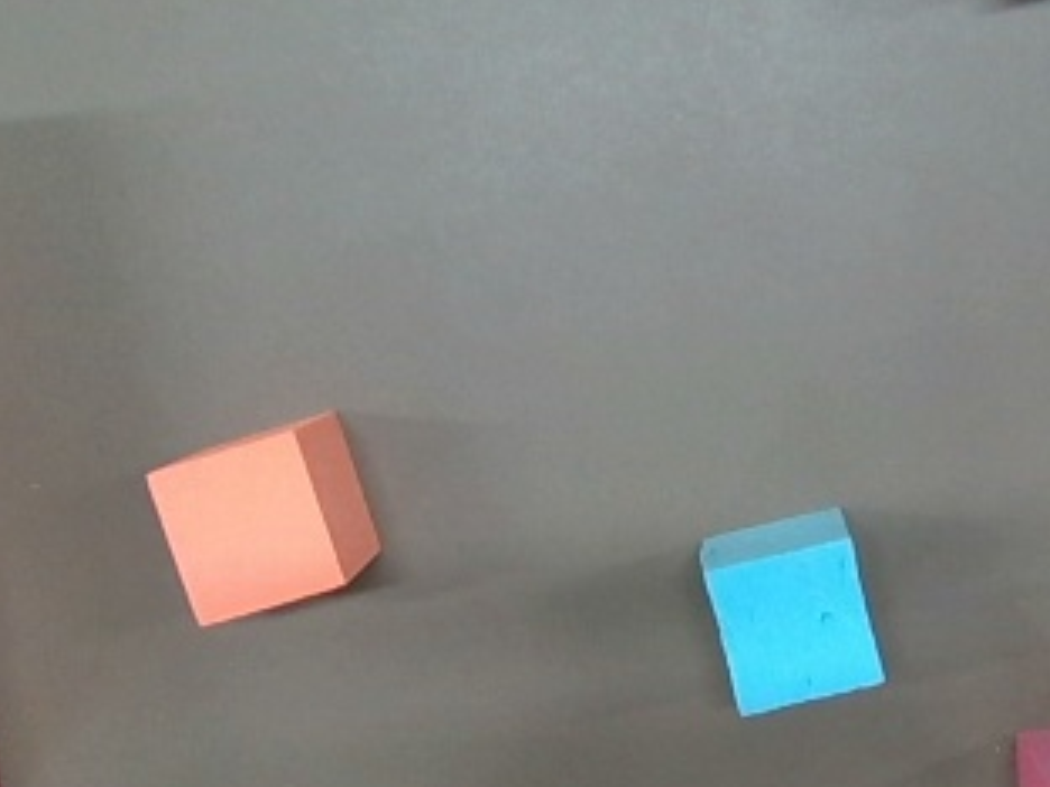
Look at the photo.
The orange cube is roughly 8 cm across.
